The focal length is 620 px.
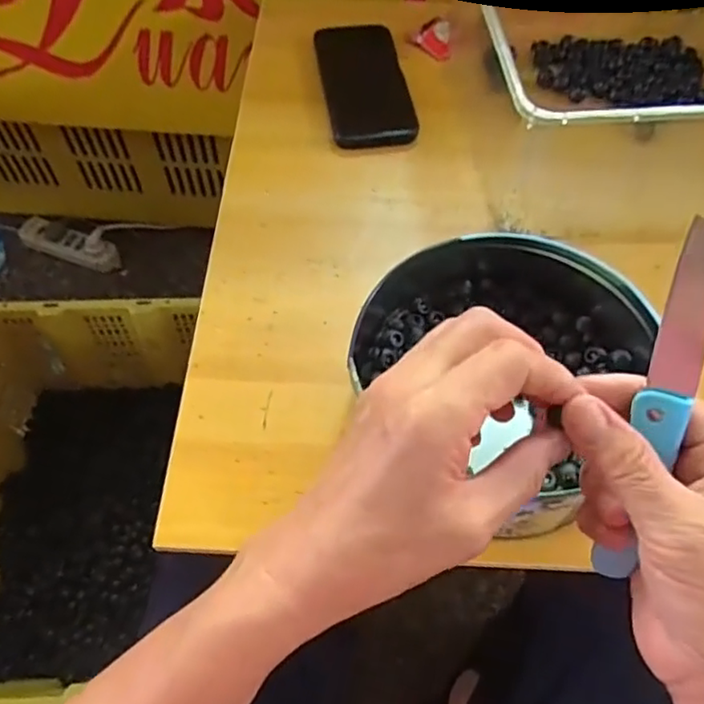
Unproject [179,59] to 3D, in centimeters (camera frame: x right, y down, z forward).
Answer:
(-21.9, -37.0, 78.0)

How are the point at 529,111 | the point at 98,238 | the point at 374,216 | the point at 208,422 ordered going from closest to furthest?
the point at 529,111, the point at 208,422, the point at 374,216, the point at 98,238

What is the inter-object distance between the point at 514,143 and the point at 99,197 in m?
0.83

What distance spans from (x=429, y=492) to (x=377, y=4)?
1.972 ft

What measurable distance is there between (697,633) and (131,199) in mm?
1088

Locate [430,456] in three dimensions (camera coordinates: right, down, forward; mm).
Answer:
(28, 38, 222)

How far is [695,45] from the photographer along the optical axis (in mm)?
639

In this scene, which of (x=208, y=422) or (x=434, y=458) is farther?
(x=208, y=422)

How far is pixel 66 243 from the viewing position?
1.11 meters

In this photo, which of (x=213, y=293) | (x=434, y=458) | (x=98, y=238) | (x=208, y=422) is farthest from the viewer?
(x=98, y=238)

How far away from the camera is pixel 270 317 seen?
1.538 feet

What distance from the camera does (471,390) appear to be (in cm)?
22.7

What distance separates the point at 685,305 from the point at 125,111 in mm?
858

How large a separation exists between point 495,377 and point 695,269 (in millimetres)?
91

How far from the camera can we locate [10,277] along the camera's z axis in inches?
43.87

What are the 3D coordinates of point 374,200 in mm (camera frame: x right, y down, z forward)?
(20, -132, 537)

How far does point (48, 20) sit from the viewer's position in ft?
2.42

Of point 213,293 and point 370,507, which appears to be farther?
point 213,293

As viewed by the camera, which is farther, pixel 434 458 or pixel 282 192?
pixel 282 192

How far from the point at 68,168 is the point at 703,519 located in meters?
1.11

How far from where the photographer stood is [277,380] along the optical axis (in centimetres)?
44.3

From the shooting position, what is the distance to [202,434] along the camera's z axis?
0.42m

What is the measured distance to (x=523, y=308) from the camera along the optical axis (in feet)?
1.49
